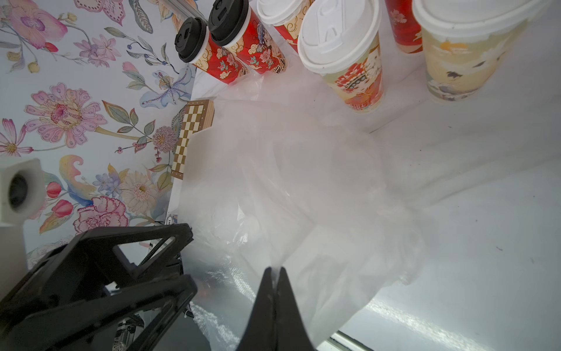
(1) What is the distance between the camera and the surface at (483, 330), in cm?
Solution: 22.7 centimeters.
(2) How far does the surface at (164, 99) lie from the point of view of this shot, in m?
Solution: 0.716 meters.
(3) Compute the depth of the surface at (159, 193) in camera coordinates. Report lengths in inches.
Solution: 28.6 inches.
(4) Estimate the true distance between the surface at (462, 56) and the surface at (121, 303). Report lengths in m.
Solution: 0.308 meters.
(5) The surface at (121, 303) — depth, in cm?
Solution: 9.7 centimeters.
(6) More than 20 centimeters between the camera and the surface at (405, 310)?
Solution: Yes.
